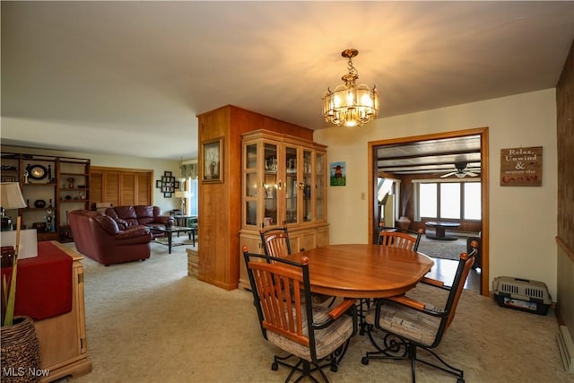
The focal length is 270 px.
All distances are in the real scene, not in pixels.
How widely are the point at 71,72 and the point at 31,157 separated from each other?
18.8ft

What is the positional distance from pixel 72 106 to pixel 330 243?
4.14 m

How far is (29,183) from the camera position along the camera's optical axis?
6559mm

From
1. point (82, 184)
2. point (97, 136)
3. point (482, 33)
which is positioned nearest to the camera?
point (482, 33)

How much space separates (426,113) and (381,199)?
19.0 ft

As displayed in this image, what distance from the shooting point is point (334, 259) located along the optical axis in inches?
87.0

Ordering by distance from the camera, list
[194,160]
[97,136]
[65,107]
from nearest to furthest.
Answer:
[65,107] < [97,136] < [194,160]

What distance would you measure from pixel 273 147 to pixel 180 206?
725 centimetres

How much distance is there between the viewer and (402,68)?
2461mm

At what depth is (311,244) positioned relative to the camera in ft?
13.4

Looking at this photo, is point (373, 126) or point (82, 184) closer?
point (373, 126)

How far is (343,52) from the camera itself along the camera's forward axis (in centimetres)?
216

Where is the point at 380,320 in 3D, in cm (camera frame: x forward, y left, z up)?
(181, -62, -85)

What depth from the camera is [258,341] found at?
2270mm

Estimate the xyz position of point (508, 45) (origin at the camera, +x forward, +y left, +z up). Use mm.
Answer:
(2072, -1668, 1103)

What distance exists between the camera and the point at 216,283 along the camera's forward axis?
142 inches

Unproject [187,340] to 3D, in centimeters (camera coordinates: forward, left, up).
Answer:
(230, 83, -125)

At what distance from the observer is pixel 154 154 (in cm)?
831

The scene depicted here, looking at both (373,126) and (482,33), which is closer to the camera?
(482,33)

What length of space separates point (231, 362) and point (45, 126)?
5.21 m

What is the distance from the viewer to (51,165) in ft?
23.3

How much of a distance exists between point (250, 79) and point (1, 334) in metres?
2.52

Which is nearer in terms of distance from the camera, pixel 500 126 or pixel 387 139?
pixel 500 126
